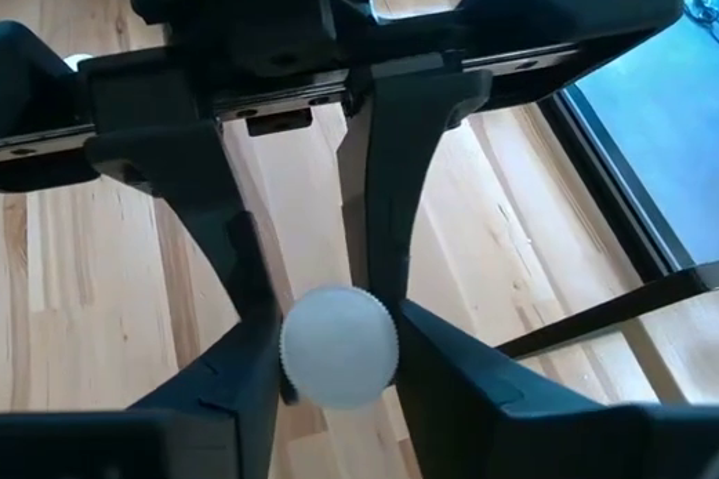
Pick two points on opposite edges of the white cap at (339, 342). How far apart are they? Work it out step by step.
Real size ~ 2.5 cm
Edges: (339, 286), (339, 407)
Size in the image = 407 - 286 = 121 px
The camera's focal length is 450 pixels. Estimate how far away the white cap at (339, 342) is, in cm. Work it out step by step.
Depth = focal length * real size / size in the image = 450 * 2.5 / 121 = 9.3 cm
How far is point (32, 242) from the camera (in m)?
0.311
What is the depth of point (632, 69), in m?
2.046
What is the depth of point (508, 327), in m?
0.355
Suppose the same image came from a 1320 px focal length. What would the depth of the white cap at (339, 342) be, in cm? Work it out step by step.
Depth = focal length * real size / size in the image = 1320 * 2.5 / 121 = 27.3 cm
